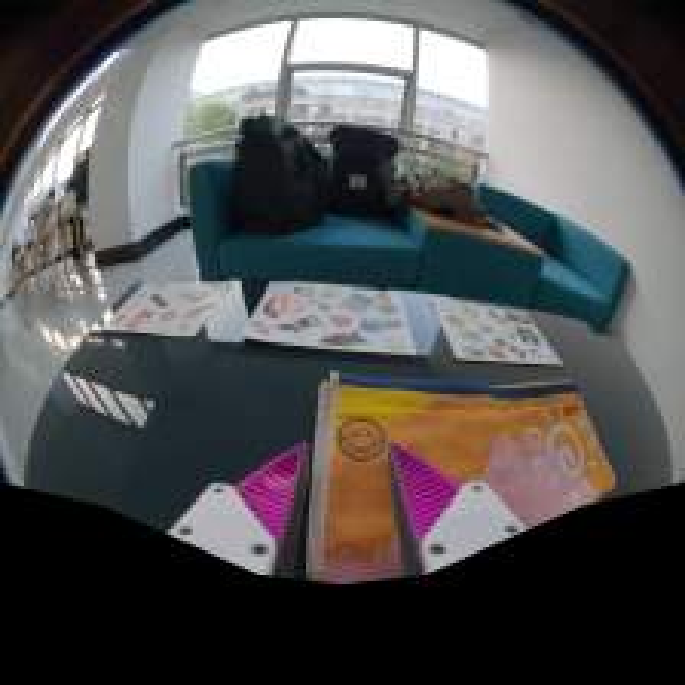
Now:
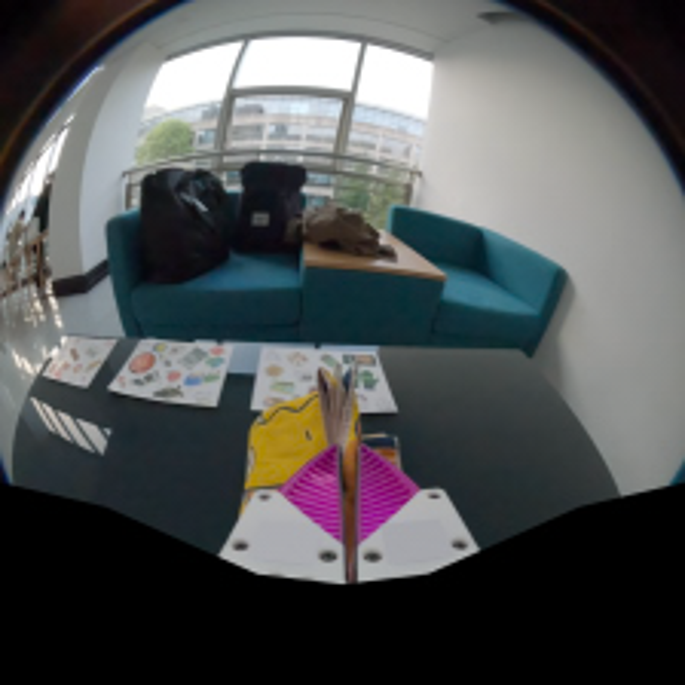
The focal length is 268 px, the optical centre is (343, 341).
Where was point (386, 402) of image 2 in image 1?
[553, 357]
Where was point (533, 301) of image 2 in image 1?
[604, 288]
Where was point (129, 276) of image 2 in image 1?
[219, 227]
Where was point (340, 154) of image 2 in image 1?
[407, 130]
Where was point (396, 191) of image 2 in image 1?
[463, 171]
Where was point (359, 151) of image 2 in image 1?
[424, 129]
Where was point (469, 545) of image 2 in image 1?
on the gripper
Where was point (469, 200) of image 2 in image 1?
[538, 185]
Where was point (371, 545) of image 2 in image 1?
on the gripper
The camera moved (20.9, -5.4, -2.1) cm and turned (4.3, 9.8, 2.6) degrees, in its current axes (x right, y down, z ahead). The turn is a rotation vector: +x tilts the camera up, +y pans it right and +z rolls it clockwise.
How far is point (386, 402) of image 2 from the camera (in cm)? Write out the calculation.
Same point in image 1: (553, 357)
Lens distortion: too large to triangulate
Depth ≈ 39.5 cm
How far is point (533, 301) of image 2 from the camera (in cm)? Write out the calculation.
Same point in image 1: (604, 288)
Lens distortion: too large to triangulate
Depth ≈ 100.9 cm
